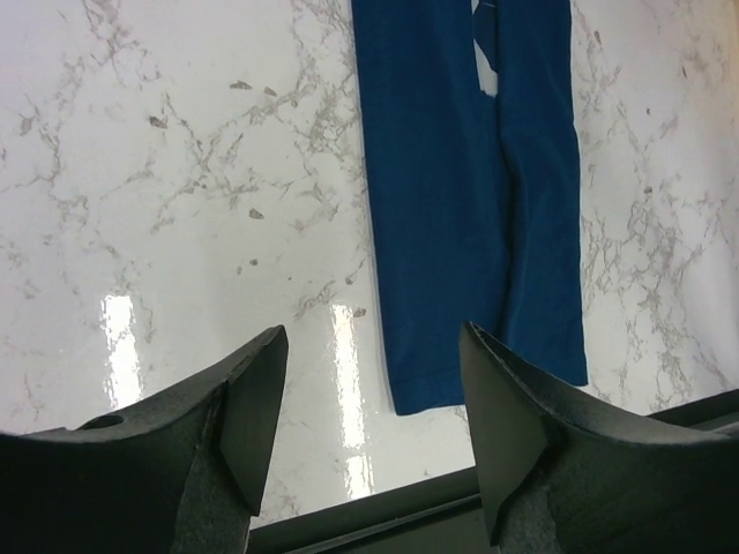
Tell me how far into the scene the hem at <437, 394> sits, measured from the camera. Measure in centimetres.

35.8

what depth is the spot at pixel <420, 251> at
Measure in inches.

14.1

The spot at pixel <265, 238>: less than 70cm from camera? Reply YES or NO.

YES

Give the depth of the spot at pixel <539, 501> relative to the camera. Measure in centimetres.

7.7

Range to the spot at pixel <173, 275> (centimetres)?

29.7

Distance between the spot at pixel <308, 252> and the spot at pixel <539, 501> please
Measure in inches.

10.7

